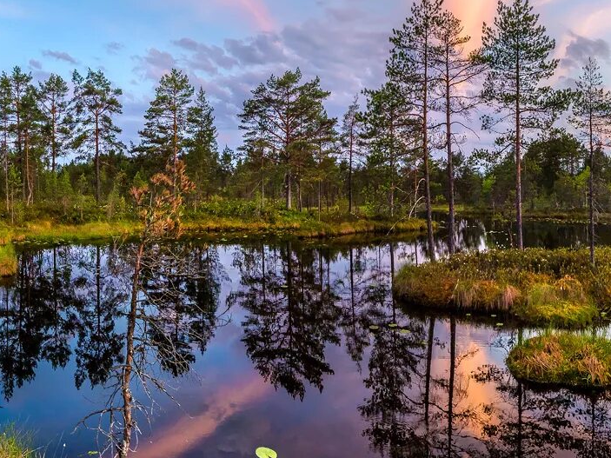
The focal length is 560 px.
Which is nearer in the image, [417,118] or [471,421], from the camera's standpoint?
[471,421]

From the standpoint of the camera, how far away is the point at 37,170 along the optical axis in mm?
78135

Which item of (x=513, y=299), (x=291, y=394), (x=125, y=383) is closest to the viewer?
(x=125, y=383)

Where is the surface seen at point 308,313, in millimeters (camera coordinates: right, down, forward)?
(203, 3682, 23730)

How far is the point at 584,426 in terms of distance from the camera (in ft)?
37.3

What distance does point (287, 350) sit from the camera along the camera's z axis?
18690 mm

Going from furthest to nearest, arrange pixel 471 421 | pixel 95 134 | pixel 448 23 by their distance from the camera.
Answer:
pixel 95 134
pixel 448 23
pixel 471 421

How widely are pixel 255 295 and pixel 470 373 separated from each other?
14668 mm

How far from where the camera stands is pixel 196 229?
56.2 m

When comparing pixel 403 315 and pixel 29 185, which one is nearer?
pixel 403 315

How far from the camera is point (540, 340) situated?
15310mm

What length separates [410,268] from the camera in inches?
1071

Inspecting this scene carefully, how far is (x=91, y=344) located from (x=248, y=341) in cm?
513

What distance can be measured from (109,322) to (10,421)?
997 centimetres

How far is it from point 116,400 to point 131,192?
953 centimetres

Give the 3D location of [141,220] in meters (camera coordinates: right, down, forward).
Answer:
(-1.96, -0.07, 7.01)

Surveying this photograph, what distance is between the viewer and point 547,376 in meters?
14.1

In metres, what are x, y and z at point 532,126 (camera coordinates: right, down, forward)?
(11.82, -5.21, 28.58)

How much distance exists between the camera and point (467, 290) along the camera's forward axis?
913 inches

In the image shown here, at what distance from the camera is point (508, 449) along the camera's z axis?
33.8 ft

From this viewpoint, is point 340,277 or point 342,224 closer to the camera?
point 340,277

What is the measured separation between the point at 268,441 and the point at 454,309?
13970 mm

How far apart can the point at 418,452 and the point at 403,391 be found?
3.57 meters
